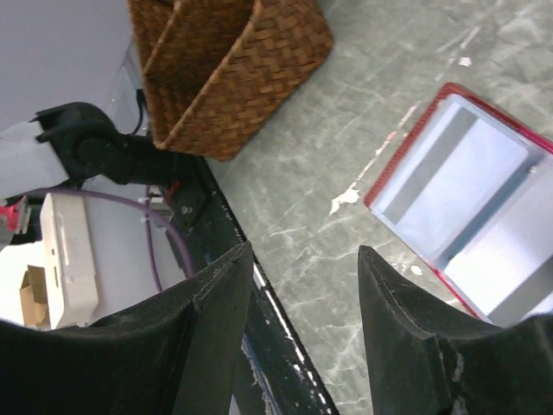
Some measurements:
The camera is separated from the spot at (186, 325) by 8 centimetres.
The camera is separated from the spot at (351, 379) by 29 centimetres.
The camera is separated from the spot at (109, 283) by 72 centimetres.
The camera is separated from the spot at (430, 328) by 7 centimetres.
